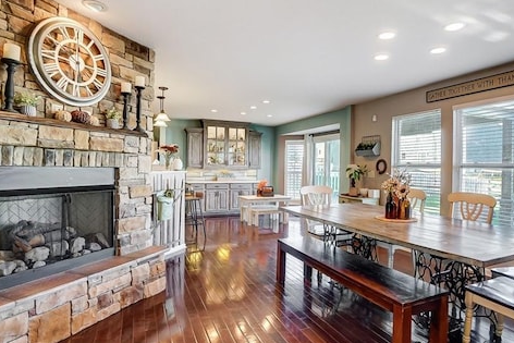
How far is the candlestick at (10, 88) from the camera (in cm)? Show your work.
Endpoints: (12, 59), (11, 111)
Real span ≈ 35.0 cm
Apparent span = √((12 − 11)² + (111 − 59)²) = 52 px
Focal length ≈ 310 px
Distance from the camera = focal length × real span / apparent span = 310 × 35.0 / 52 = 208.7 cm
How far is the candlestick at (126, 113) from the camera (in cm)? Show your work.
Endpoints: (125, 92), (125, 129)
Real span ≈ 36.1 cm
Apparent span = 129 − 92 = 37 px
Distance from the camera = focal length × real span / apparent span = 310 × 36.1 / 37 = 302.5 cm
